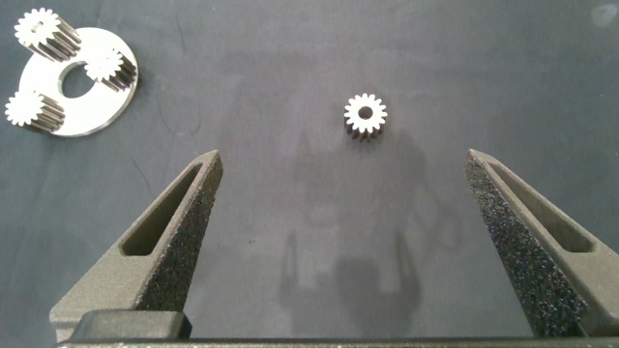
**Question:** Getting the smaller gear at column 364, row 116 to the pale silver blunt-toothed larger gear at column 45, row 35 means moving it which way on screen, right or left?
**Answer:** Left.

**Question:** For the round silver plate at column 93, row 109, the stationary target, which direction must the smaller gear at column 364, row 116 be moved horizontally in the image?
**Answer:** Left.

**Question:** Is the gripper opening of 0.02 m wide enough to fit around the smaller gear at column 364, row 116? Write 1 for yes and 0 for no.
**Answer:** 0

**Question:** Within the camera frame, is the pale silver blunt-toothed larger gear at column 45, row 35 situated up or down from the smaller gear at column 364, row 116?
**Answer:** Up.

